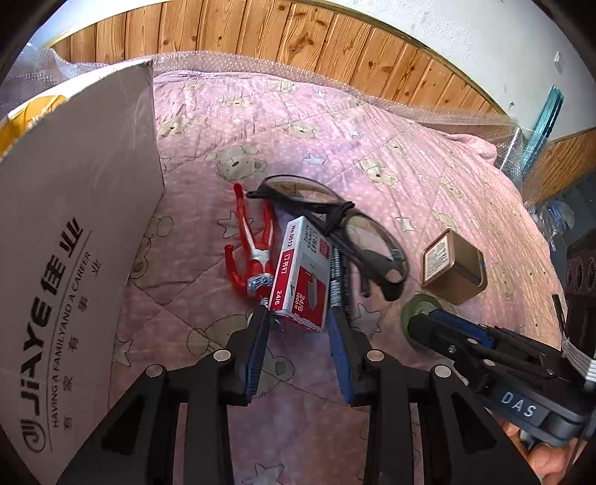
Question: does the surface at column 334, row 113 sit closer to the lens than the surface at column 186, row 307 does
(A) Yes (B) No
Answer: (B)

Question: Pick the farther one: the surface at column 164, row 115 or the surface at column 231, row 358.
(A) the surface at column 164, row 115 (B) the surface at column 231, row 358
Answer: (A)

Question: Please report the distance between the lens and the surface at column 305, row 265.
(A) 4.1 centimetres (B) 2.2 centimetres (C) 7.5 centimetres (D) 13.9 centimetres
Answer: (D)

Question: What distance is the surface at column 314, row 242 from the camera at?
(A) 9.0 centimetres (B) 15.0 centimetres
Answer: (B)

